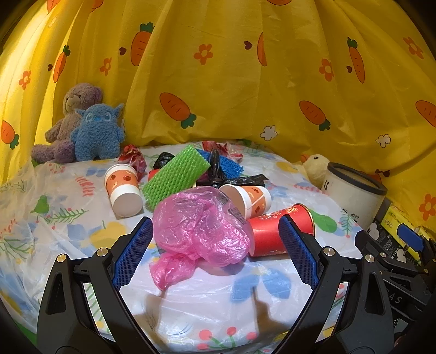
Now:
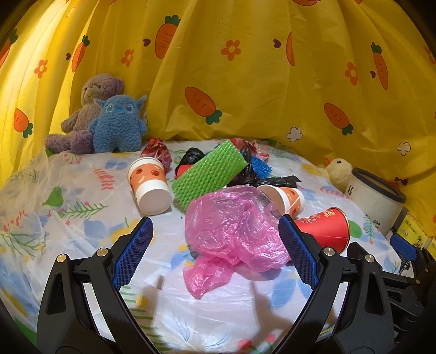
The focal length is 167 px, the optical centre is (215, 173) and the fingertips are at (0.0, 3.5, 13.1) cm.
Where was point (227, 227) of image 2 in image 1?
[186, 225]
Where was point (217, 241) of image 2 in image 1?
[177, 238]
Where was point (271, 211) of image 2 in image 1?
[229, 210]
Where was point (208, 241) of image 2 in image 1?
[169, 238]
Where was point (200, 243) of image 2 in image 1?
[163, 240]
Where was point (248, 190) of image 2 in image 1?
[208, 190]
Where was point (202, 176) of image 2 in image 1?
[168, 179]
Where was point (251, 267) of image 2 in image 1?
[210, 262]
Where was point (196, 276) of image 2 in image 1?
[159, 270]
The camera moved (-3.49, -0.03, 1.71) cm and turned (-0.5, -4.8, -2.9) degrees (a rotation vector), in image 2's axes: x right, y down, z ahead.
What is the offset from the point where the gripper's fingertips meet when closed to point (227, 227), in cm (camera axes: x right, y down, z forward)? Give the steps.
Same point in image 1: (186, 225)
Lens distortion: too large to triangulate
Depth by eye ≈ 17.4 cm
Right of the camera ≈ 1.3 cm
Down from the camera ≈ 5.8 cm
Offset = (right, down, depth) - fingertips = (1.3, 5.8, 17.4) - (0.0, 3.5, 13.1) = (1.3, 2.3, 4.3) cm
Between the fingers? no
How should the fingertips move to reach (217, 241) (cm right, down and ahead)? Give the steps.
Same point in image 1: (177, 238)
Lens distortion: too large to triangulate
Depth by eye ≈ 16.4 cm
Right of the camera ≈ 0.2 cm
Down from the camera ≈ 7.1 cm
Offset = (right, down, depth) - fingertips = (0.2, 7.1, 16.4) - (0.0, 3.5, 13.1) = (0.2, 3.6, 3.3) cm
Between the fingers? no
